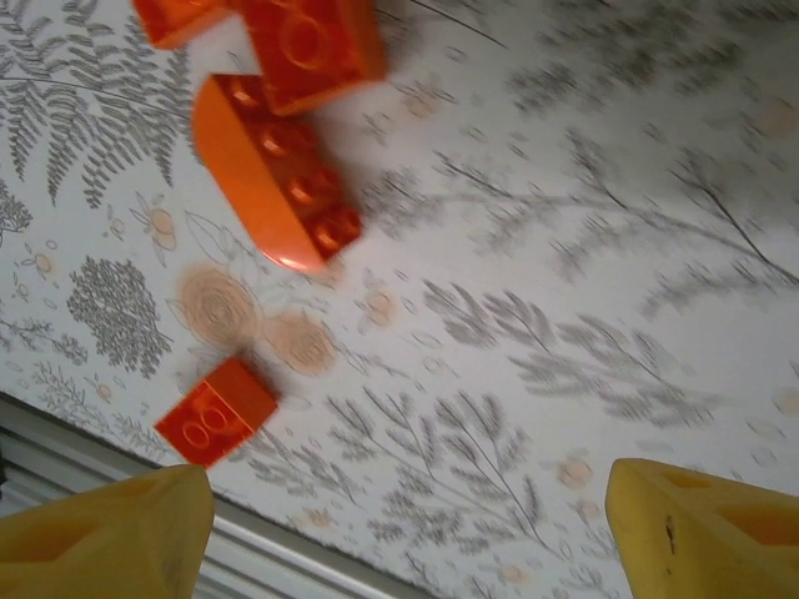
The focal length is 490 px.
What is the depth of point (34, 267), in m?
0.236
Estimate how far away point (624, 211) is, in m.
0.147
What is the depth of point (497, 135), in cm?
14.9
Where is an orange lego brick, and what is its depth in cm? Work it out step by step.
Location: (229, 406)
Opposite edges: (194, 390), (242, 442)
Apparent span = sqrt((242 - 194)**2 + (442 - 390)**2) = 71 px
Real span ~ 3.0 cm
Depth = focal length * real span / apparent span = 490 * 3.0 / 71 = 20.7 cm
